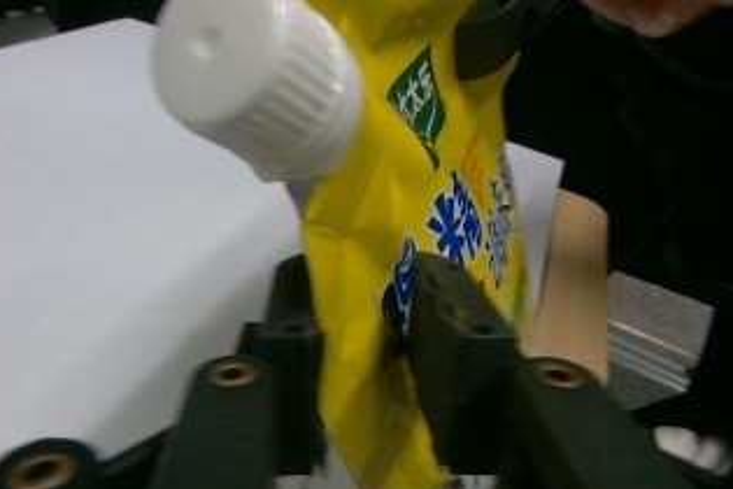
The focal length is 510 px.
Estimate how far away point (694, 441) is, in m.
0.334
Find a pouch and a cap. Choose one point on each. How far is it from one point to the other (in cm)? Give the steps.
Pouch: at (431, 199), depth ≈ 12.6 cm
Cap: at (257, 80), depth ≈ 6.6 cm
Difference in the image plane ≈ 3.7 cm
Depth difference = 12.6 − 6.6 = 6.0 cm
Total distance = √(difference in the image plane² + depth difference²) = √(3.7² + 6.0²) = 7.0 cm
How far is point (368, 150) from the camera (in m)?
0.088
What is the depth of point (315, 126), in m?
0.086
